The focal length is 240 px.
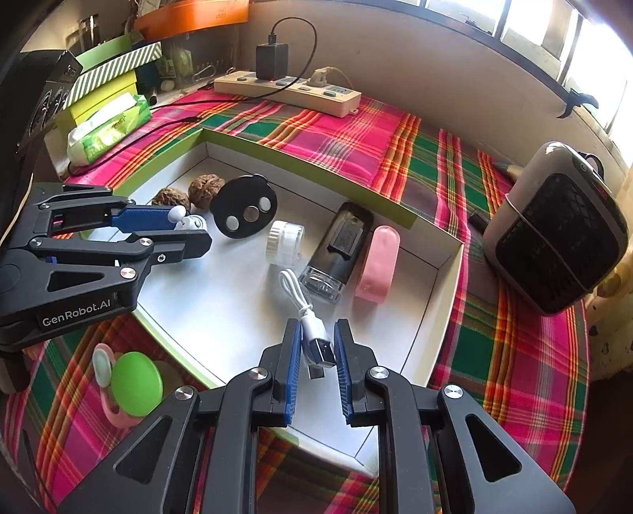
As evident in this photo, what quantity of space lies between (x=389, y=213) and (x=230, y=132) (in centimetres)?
21.1

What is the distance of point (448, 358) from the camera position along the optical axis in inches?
5.27

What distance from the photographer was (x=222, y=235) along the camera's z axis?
6.41 inches

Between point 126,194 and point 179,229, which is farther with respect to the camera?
point 126,194

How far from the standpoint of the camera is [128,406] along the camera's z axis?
0.074 metres

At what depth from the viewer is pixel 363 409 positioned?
66 mm

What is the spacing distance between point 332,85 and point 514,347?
411mm

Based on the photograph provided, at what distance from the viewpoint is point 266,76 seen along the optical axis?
0.298m

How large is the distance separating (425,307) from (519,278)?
0.321 ft

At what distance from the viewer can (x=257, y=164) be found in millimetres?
184

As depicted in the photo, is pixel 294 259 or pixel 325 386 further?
pixel 294 259

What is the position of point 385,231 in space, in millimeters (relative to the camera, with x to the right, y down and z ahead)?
(44, -21, 146)

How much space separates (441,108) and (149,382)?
514mm

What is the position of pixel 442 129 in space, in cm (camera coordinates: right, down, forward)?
(22.0, -23.4, 33.0)

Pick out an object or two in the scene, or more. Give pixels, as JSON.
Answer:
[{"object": "white usb cable", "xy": [312, 332]}]

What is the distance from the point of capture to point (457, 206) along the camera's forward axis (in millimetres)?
218

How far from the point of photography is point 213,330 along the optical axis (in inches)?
5.08

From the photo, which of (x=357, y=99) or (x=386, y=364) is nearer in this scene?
(x=386, y=364)
